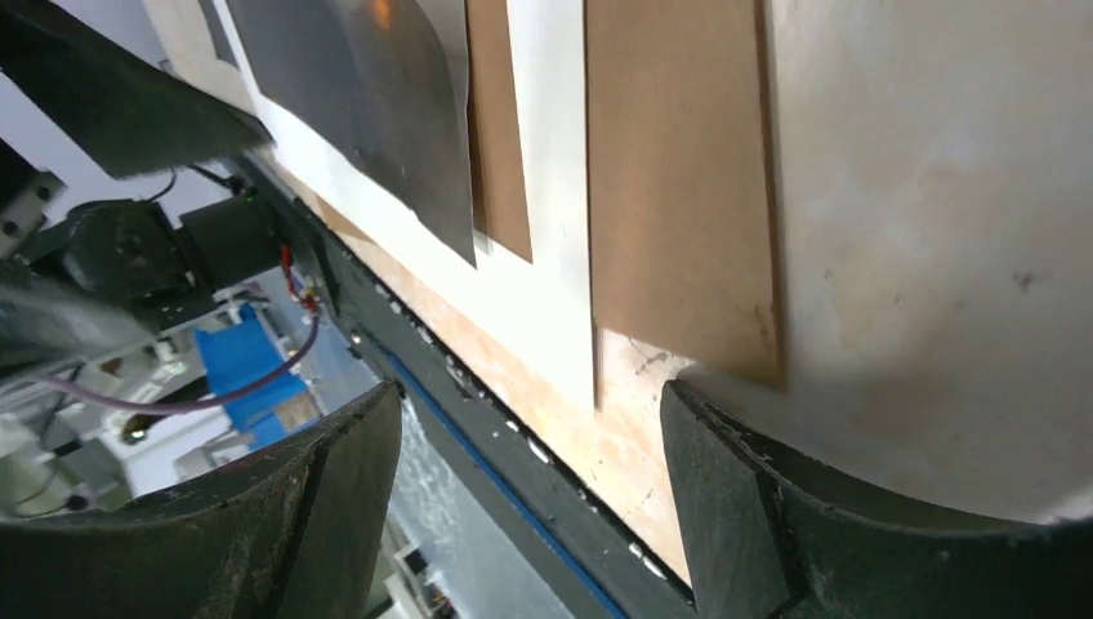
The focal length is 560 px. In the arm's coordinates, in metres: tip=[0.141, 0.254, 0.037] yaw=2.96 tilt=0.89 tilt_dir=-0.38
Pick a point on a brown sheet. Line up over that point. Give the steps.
Brown sheet: pixel (681, 192)
Spot straight below the gripper: (606, 344)
Gap right in the picture ≈ 0.018 m
Gap up in the picture ≈ 0.058 m
Picture right, in the arm's axes = (cos(yaw), sin(yaw)) = (cos(2.96), sin(2.96)) = (-0.984, 0.181)
Picture up, in the arm's axes = (-sin(yaw), cos(yaw)) = (-0.181, -0.984)
Move = gap right × picture right + gap up × picture up = 0.018 × (-0.984, 0.181) + 0.058 × (-0.181, -0.984) = (-0.028, -0.054) m
Goal = tip + move = (0.141, 0.254) + (-0.028, -0.054) = (0.113, 0.200) m
Length of the move = √((-0.028)² + (-0.054)²) = 0.061 m
Lined up before the move (within 0.02 m)? 0.061 ≥ 0.02, so no
